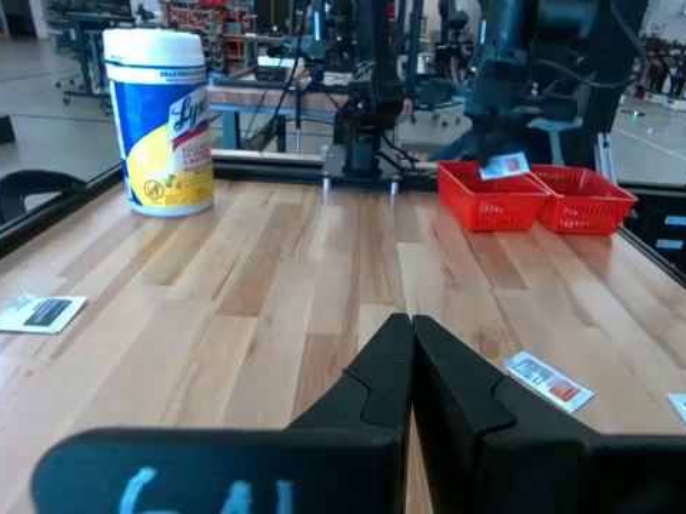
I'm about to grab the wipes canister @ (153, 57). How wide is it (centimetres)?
10.3 cm
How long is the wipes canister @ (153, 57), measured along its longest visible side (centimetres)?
21.0 cm
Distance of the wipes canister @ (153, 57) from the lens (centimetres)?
50.1 cm
